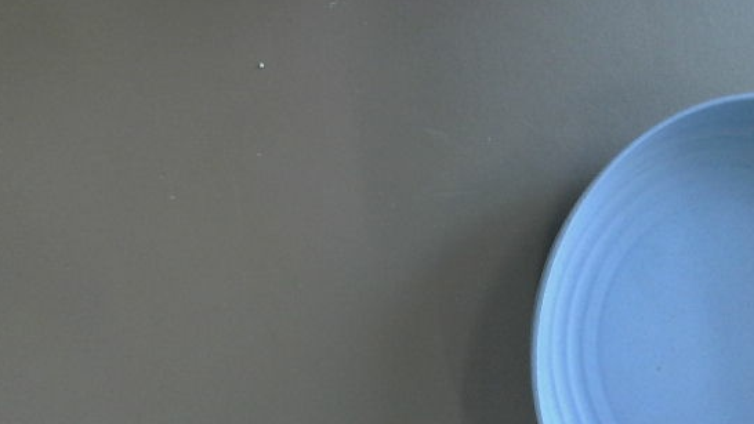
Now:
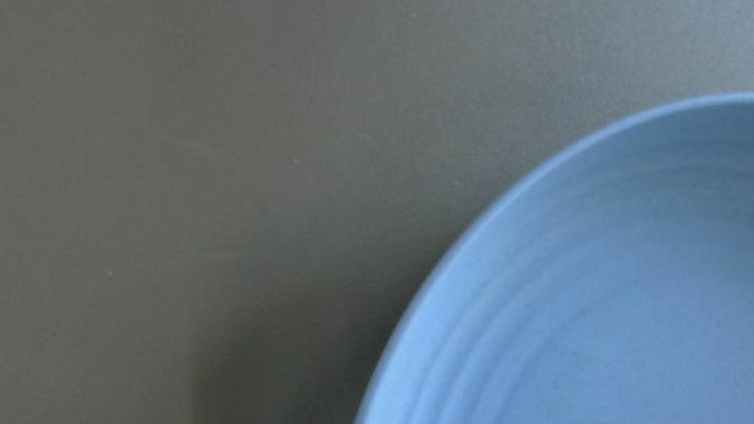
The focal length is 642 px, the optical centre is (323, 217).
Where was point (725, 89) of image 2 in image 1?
[744, 86]
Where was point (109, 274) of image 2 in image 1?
[391, 205]
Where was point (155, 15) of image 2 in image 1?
[409, 59]
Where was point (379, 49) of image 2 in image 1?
[533, 71]
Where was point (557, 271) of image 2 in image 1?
[642, 199]
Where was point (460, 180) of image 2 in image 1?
[582, 148]
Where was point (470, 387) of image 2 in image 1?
[593, 267]
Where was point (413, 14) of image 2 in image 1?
[552, 49]
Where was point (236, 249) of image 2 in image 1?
[457, 190]
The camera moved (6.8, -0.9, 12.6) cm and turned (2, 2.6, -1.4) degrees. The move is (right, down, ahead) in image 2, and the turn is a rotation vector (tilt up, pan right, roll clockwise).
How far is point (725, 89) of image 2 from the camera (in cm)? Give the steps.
In image 1: (744, 86)
Lens distortion: small
Corrected for the turn = (744, 86) rotated by (-2, -2.6, 1.4) degrees = (704, 122)
Parallax in y = 122 - 89 = 33 px
Pixels from centre = 122 - 217 = -95 px
Depth = (focal length * move down - pixels from centre * move ahead) / parallax = (642 * (-0.9) - (-95) * 12.6) / 33 = (-577.8 - (-1197)) / 33 = 619.2 / 33 = 18.8 cm
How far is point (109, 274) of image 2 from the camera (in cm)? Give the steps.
In image 1: (391, 205)
Lens distortion: small
Corrected for the turn = (391, 205) rotated by (-2, -2.6, 1.4) degrees = (362, 229)
Parallax in x = 362 - 109 = 253 px
Pixels from centre = 362 - 323 = 39 px
Depth = (focal length * move right - pixels from centre * move ahead) / parallax = (642 * 6.8 - 39 * 12.6) / 253 = (4365.6 - 491.4) / 253 = 3874.2 / 253 = 15.3 cm
